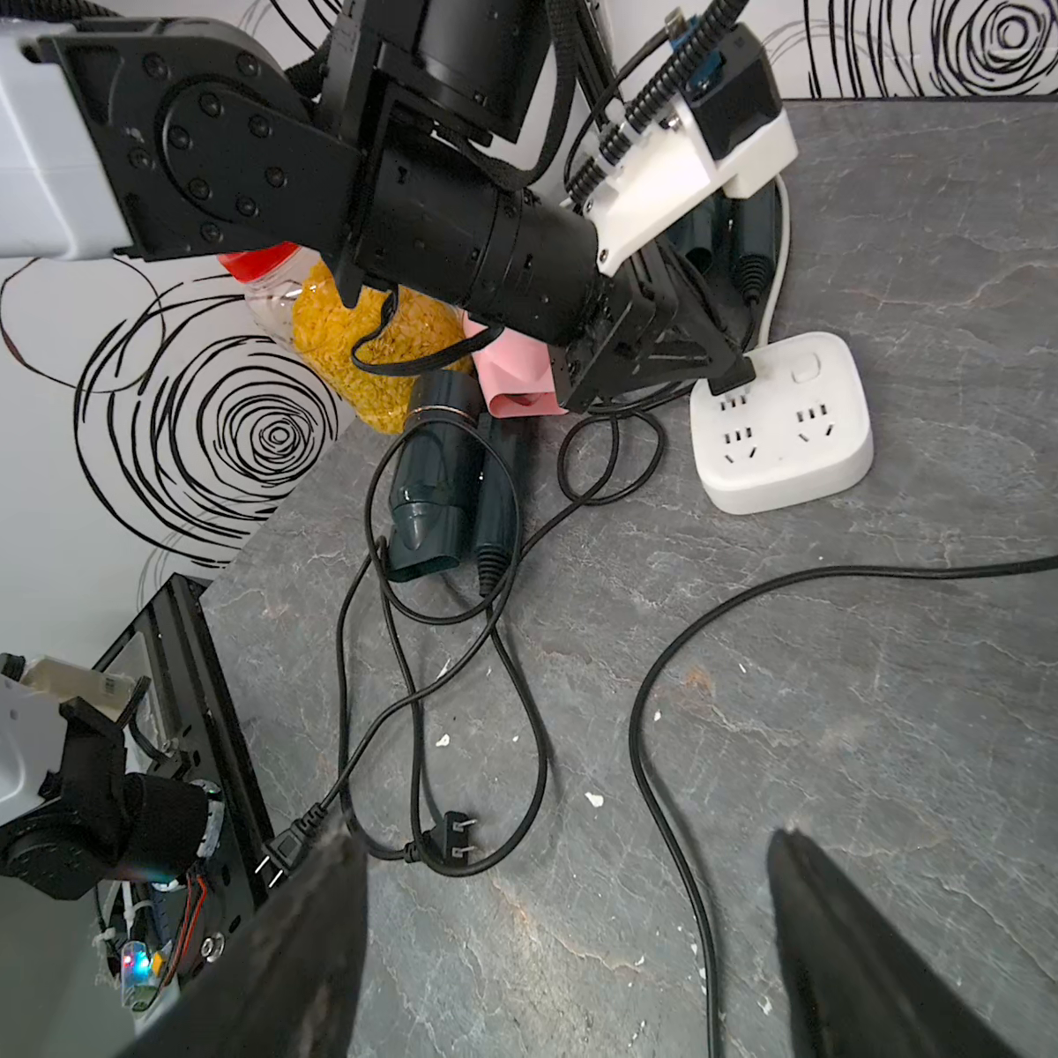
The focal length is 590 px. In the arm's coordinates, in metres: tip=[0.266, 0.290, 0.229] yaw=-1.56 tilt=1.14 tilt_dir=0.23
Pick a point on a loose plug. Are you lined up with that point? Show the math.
Loose plug: pixel (458, 838)
Spot straight below the gripper: (791, 943)
Offset right in the picture ≈ -0.179 m
Offset up in the picture ≈ 0.050 m
Picture right, in the arm's axes = (cos(yaw), sin(yaw)) = (cos(-1.56), sin(-1.56)) = (0.011, -1.000)
Picture up, in the arm's axes = (-sin(yaw), cos(yaw)) = (1.000, 0.011)
Move = offset right × picture right + offset up × picture up = -0.179 × (0.011, -1.000) + 0.050 × (1.000, 0.011) = (0.048, 0.180) m
New position = tip + move = (0.266, 0.290) + (0.048, 0.180) = (0.314, 0.470) m
Distance to move = √(0.048² + 0.180²) = 0.186 m
Lined up (within 0.02 m)? 0.186 ≥ 0.02, so no
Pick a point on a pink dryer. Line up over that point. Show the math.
Pink dryer: pixel (513, 366)
Spot straight below the gripper: (791, 943)
Offset right in the picture ≈ -0.127 m
Offset up in the picture ≈ 0.347 m
Picture right, in the arm's axes = (cos(yaw), sin(yaw)) = (cos(-1.56), sin(-1.56)) = (0.011, -1.000)
Picture up, in the arm's axes = (-sin(yaw), cos(yaw)) = (1.000, 0.011)
Move = offset right × picture right + offset up × picture up = -0.127 × (0.011, -1.000) + 0.347 × (1.000, 0.011) = (0.346, 0.131) m
New position = tip + move = (0.266, 0.290) + (0.346, 0.131) = (0.612, 0.421) m
Distance to move = √(0.346² + 0.131²) = 0.370 m
Lined up before moving (within 0.02 m)? 0.370 ≥ 0.02, so no
